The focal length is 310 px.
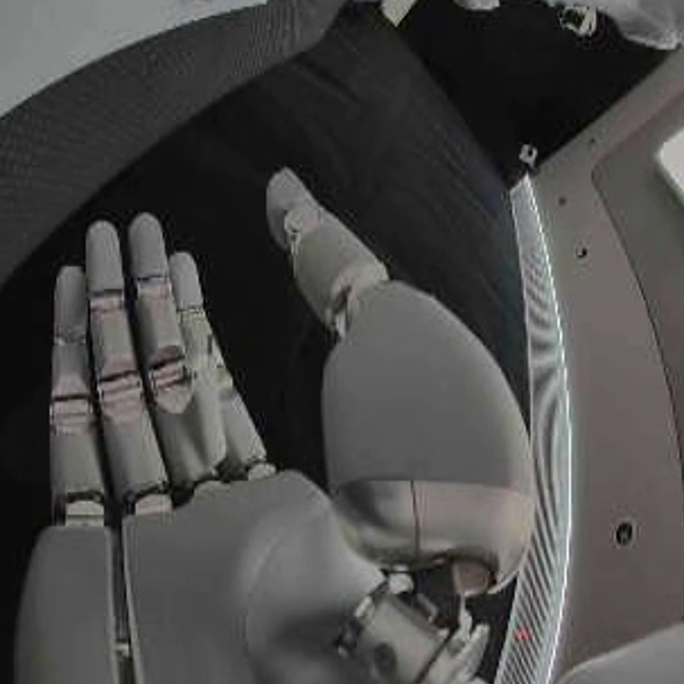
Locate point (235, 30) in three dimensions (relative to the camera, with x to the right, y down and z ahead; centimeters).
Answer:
(-11.8, -31.3, 27.7)

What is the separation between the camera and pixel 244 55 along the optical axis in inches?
13.71

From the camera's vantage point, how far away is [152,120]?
0.826 feet

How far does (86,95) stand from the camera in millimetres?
142

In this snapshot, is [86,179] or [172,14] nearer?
[172,14]

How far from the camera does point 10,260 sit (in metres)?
0.152

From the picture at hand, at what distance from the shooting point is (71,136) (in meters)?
0.152

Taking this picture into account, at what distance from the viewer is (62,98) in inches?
4.73

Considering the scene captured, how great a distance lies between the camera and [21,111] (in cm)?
9.3

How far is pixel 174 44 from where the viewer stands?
0.651ft

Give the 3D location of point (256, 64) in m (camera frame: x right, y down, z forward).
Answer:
(-0.131, -0.379, 0.408)

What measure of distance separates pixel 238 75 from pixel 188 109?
12.1 centimetres

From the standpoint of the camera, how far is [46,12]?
6.5 cm

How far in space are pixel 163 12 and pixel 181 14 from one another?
1.07 inches

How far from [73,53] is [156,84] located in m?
0.131

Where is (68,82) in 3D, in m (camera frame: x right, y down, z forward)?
(-0.186, -0.145, 0.118)

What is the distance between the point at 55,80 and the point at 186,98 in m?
0.215

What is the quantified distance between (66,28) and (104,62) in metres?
0.060
